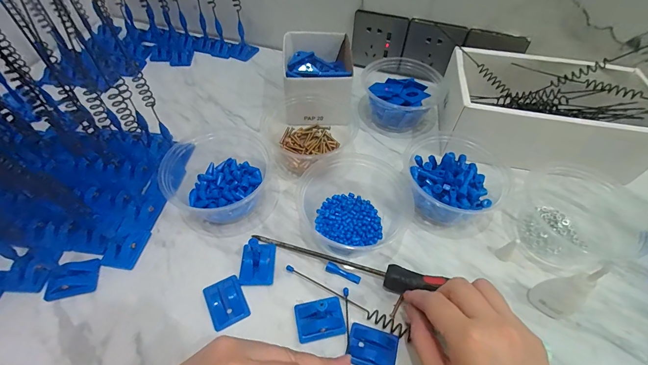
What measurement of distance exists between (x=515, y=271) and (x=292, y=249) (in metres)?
0.238

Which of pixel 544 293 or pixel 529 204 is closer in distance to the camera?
pixel 544 293

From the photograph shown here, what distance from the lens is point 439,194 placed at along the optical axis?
354mm

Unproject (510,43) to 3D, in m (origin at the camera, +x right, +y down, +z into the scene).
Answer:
(0.267, -0.199, 0.458)

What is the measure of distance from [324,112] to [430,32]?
0.205 m

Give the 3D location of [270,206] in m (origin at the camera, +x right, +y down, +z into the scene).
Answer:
(-0.064, 0.028, 0.381)

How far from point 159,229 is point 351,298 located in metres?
0.226

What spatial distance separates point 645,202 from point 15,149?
785mm

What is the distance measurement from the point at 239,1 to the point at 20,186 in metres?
0.385

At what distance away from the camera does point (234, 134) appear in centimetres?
44.8

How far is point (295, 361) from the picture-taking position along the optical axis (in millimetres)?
238

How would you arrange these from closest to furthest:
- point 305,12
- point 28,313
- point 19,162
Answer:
point 28,313
point 19,162
point 305,12

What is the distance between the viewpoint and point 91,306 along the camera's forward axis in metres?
0.308

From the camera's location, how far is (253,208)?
378 mm

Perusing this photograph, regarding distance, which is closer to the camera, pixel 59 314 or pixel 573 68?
pixel 59 314

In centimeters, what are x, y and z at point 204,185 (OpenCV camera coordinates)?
(-14.0, 0.3, 37.4)

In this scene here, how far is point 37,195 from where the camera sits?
1.180ft

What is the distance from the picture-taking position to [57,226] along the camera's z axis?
1.119ft

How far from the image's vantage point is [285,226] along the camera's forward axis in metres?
0.366

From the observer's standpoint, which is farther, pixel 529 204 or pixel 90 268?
pixel 529 204

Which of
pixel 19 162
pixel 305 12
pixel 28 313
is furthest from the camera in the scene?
pixel 305 12

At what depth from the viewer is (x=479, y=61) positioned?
17.59 inches

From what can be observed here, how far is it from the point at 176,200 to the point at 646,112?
1.912 ft
